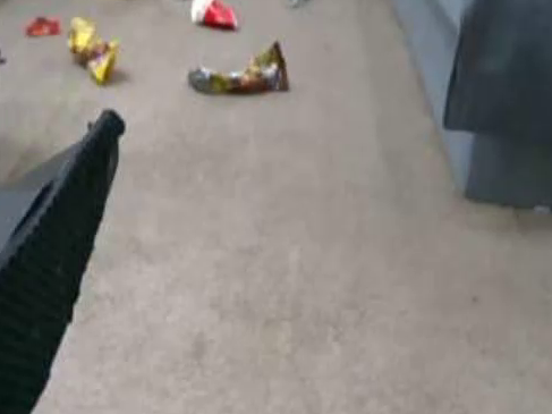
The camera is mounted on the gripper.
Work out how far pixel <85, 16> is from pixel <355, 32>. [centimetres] approx 68.0 cm
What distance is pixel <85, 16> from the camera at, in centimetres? Estimated at 137.1 cm.
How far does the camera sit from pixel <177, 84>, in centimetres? About 109.1 cm.
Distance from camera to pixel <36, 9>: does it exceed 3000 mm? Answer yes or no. No
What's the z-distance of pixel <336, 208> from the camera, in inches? It's 31.1 in away.
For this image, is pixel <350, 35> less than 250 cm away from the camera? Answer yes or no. Yes
